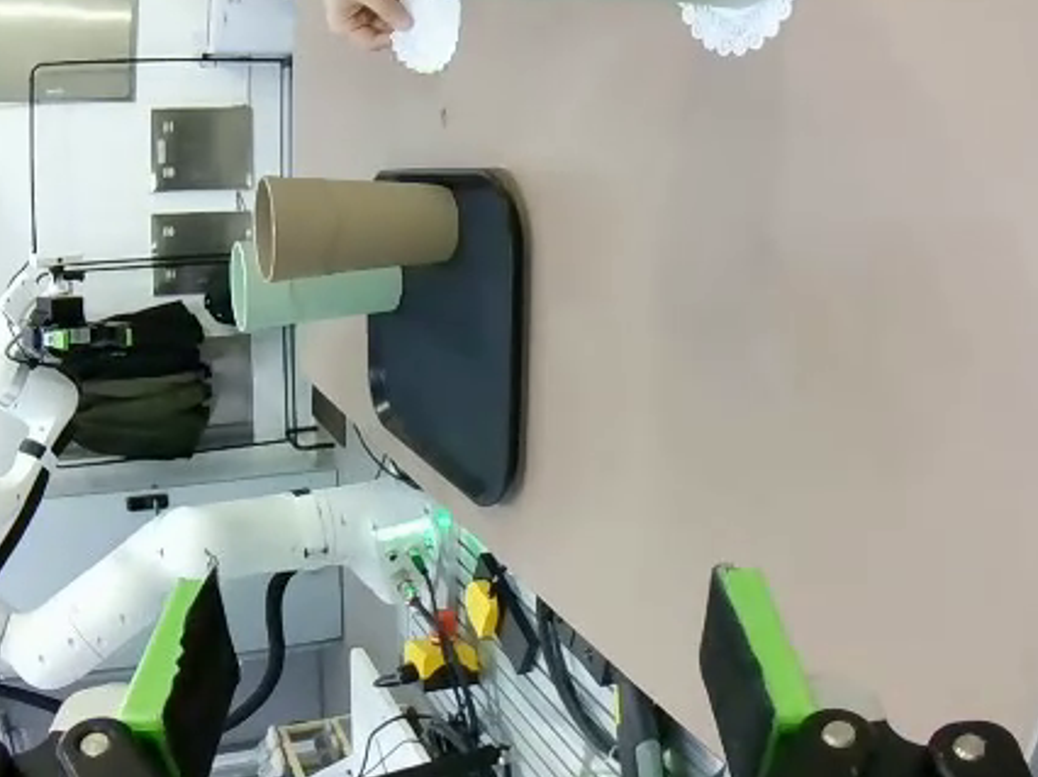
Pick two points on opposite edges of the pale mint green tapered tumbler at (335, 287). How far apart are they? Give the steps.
Real size ≈ 16.5 cm
Edge pixels: (230, 287), (400, 287)
Size in the image = 400 - 230 = 170 px
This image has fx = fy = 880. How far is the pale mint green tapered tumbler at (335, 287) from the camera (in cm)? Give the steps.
Depth = focal length · real size / size in the image = 880 · 16.5 / 170 = 85.4 cm
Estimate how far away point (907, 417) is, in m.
0.323
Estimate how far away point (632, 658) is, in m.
0.525
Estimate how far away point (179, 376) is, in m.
4.220
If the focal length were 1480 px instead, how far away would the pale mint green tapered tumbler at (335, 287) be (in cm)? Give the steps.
Depth = focal length · real size / size in the image = 1480 · 16.5 / 170 = 143.6 cm
